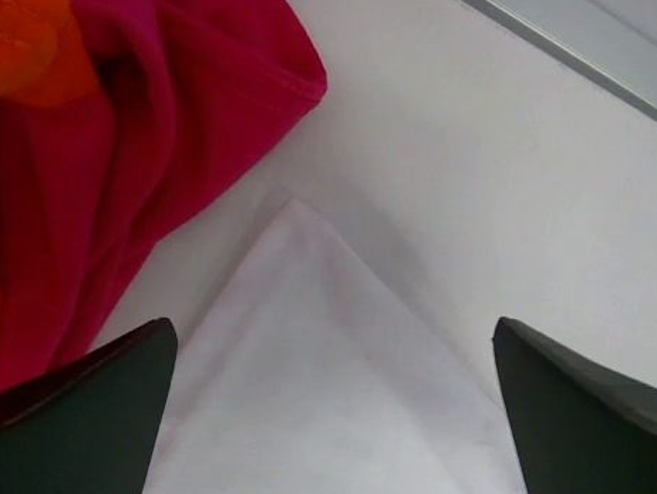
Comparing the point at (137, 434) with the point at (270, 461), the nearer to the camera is the point at (137, 434).
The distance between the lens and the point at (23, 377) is 155 millimeters.
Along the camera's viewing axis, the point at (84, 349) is 167 millimeters out.
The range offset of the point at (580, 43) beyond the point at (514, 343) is 67 millimeters.
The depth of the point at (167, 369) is 143 millimeters.
